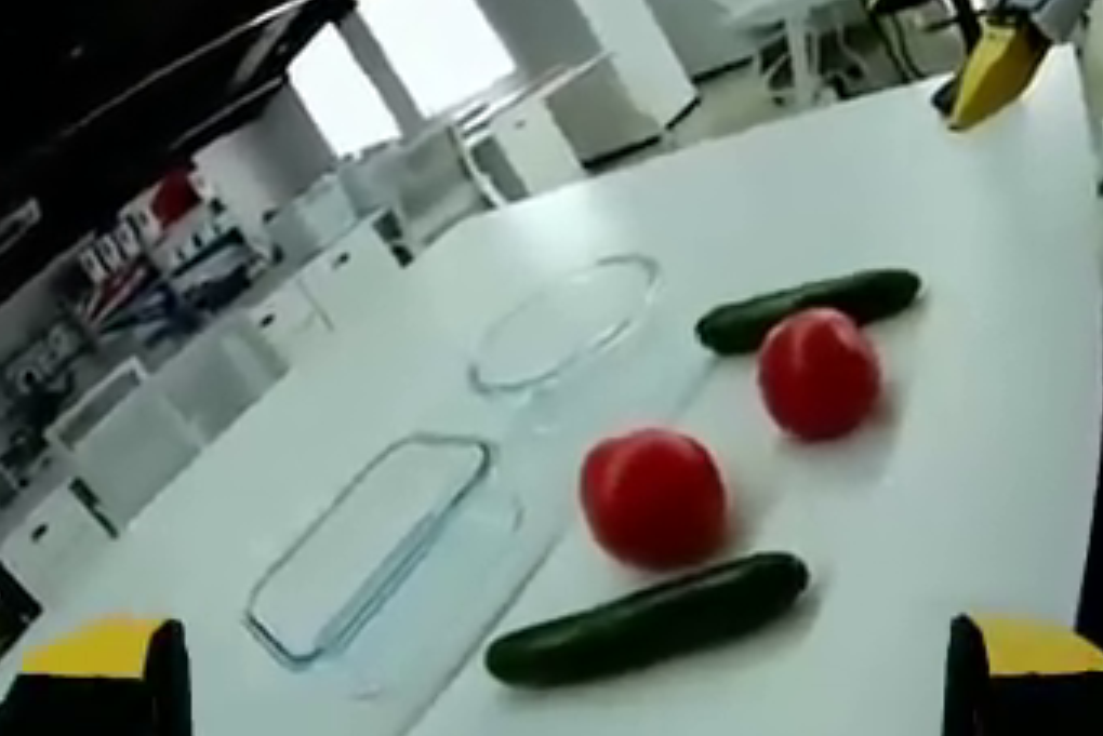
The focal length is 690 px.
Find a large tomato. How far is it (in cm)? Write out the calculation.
Pixel: (653, 494)
Endpoints: (582, 499), (725, 499)
Apparent size = 725 - 582 = 143 px
Real size ~ 7.0 cm
Depth = focal length * real size / apparent size = 690 * 7.0 / 143 = 33.8 cm
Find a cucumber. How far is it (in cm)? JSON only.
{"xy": [689, 614], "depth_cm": 26.7}
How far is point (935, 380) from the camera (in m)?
0.33
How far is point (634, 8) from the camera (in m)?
4.24
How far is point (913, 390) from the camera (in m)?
0.34
